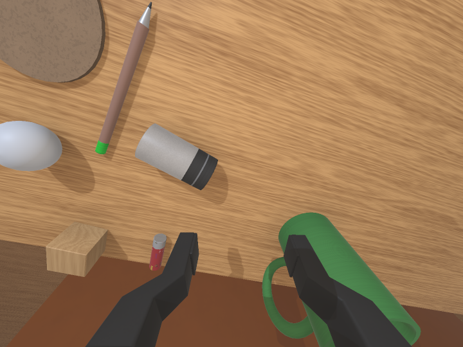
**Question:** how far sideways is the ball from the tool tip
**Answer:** left by 15.7 cm

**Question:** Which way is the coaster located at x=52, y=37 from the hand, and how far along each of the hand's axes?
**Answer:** left by 13.6 cm / up by 12.7 cm / forward by 7.2 cm

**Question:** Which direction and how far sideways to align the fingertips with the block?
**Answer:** left by 16.3 cm

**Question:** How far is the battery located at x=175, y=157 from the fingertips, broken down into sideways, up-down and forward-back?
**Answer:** left by 5.2 cm / up by 4.6 cm / forward by 4.5 cm

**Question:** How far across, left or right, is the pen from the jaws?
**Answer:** left by 9.0 cm

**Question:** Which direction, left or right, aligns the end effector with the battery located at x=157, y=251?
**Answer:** left

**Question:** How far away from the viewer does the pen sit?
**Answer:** 13.2 cm

